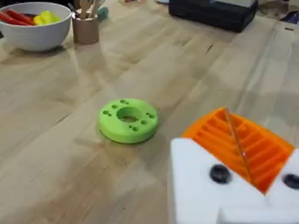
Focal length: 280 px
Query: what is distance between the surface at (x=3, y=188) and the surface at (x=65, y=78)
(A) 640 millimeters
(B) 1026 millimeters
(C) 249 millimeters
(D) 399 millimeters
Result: C
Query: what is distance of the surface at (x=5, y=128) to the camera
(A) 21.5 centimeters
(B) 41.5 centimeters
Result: B
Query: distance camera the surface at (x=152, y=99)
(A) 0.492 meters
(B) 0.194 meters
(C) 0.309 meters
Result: A
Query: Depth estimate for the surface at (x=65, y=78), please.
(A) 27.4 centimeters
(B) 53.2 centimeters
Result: B
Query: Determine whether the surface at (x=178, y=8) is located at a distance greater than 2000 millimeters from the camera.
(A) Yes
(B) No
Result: B
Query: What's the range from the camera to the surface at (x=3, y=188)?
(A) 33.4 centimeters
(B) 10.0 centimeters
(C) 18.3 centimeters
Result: A
